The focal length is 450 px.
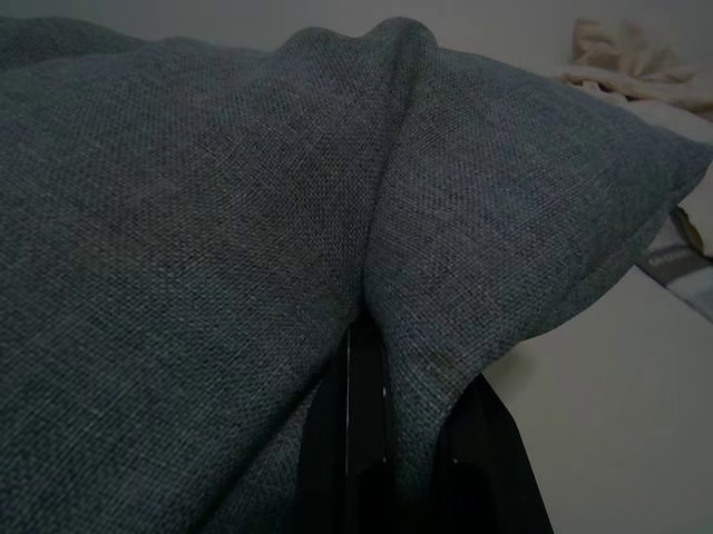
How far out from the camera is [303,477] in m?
0.063

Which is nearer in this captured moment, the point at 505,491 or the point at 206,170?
the point at 505,491

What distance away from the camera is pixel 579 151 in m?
0.101

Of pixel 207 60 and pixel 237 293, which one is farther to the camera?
pixel 207 60

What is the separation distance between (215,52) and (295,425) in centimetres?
9.8

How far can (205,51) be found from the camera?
0.120 metres

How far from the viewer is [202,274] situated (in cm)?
7.7

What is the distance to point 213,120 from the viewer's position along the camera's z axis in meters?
0.094

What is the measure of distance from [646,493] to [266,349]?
28.1cm

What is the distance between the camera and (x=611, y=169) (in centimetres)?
10.0

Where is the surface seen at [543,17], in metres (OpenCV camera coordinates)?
(0.363, -0.468, 0.863)

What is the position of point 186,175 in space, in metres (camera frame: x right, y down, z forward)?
(-0.032, -0.016, 0.085)

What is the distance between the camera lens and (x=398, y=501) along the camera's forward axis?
0.067 metres

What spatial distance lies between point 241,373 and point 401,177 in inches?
2.11

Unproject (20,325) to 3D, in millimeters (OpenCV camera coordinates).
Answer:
(-50, 10, 68)

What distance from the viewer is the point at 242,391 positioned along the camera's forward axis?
0.074m

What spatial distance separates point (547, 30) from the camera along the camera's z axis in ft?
2.842

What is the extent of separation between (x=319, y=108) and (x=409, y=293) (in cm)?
4.9

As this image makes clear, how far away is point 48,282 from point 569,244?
9.1 centimetres

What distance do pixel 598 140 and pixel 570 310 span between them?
0.042 metres

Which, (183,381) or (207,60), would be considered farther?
(207,60)
